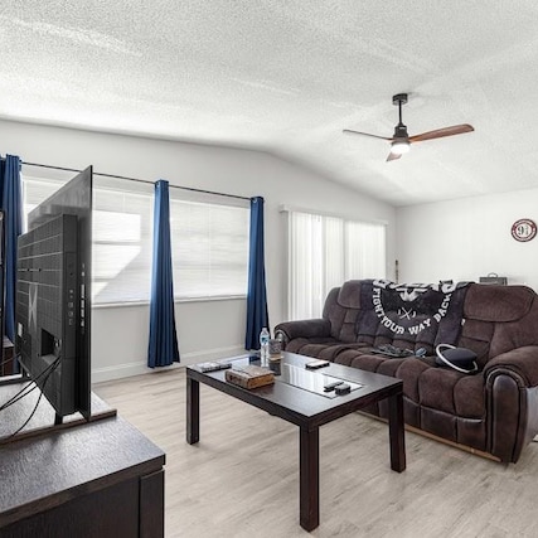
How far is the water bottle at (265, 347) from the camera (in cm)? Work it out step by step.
Opposite edges: (264, 326), (264, 367)
Physical size across the line of sight ≈ 28.0 cm
Size in pixels = 367 - 326 = 41 px
Focal length ≈ 390 px
Distance = focal length · physical size / size in pixels = 390 · 28.0 / 41 = 266.3 cm
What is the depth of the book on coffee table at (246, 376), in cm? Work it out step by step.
Opposite edges: (225, 381), (273, 374)
Physical size across the line of sight ≈ 27.0 cm
Size in pixels = √((273 - 225)² + (381 - 374)²) = 49 px
Distance = focal length · physical size / size in pixels = 390 · 27.0 / 49 = 214.9 cm
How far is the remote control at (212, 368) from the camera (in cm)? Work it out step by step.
Opposite edges: (198, 368), (231, 364)
Physical size across the line of sight ≈ 21.7 cm
Size in pixels = √((231 - 198)² + (368 - 364)²) = 33 px
Distance = focal length · physical size / size in pixels = 390 · 21.7 / 33 = 256.5 cm
